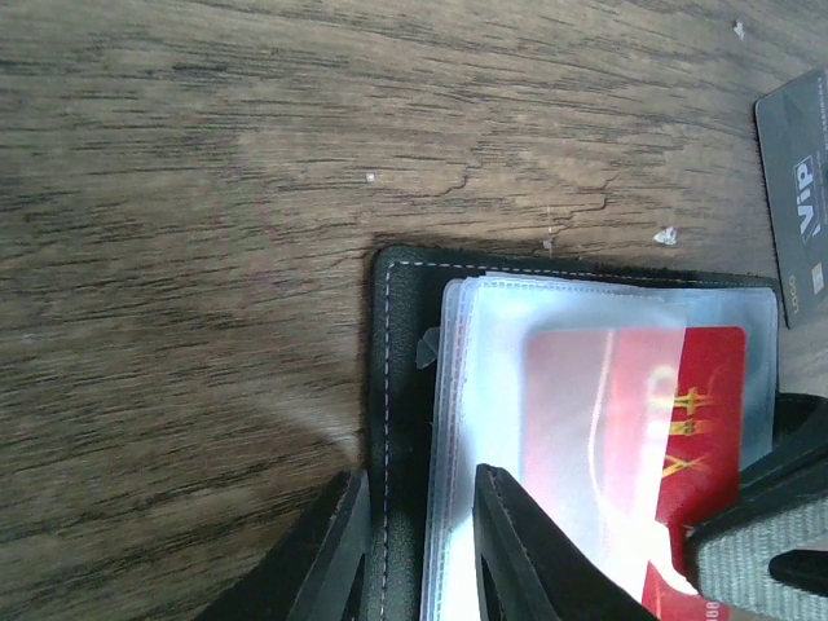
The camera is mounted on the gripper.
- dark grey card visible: Yes
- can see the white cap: No
